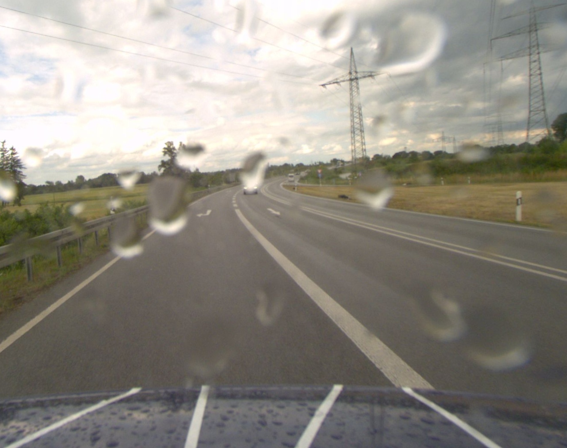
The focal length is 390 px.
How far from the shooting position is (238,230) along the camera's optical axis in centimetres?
1410

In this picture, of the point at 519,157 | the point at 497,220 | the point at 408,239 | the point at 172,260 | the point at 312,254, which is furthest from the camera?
the point at 519,157

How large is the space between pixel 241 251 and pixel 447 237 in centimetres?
602

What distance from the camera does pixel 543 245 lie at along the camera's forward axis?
1057 centimetres

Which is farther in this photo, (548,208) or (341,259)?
(548,208)

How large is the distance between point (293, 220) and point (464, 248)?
8165 millimetres

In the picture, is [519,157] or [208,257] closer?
[208,257]

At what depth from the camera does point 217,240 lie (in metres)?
11.7

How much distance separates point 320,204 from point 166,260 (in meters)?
20.7

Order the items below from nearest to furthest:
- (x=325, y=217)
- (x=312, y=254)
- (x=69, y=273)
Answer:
1. (x=69, y=273)
2. (x=312, y=254)
3. (x=325, y=217)

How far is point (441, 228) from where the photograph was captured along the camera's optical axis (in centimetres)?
1418

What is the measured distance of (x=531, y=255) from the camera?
943 centimetres

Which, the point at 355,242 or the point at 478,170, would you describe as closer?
the point at 355,242

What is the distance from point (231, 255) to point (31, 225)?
6588 millimetres

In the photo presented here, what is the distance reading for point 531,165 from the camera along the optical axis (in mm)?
69339

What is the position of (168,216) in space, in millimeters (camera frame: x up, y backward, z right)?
(392, -20716, -6426)

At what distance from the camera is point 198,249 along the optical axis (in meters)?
9.94

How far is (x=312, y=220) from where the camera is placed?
17.4 meters

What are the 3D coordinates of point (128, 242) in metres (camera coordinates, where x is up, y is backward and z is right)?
(-0.59, -11.44, -4.81)

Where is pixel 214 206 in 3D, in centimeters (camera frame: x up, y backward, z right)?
(124, -2771, -518)

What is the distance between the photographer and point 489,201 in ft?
82.8

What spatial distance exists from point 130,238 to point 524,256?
32.6 feet

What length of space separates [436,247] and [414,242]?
1008 mm
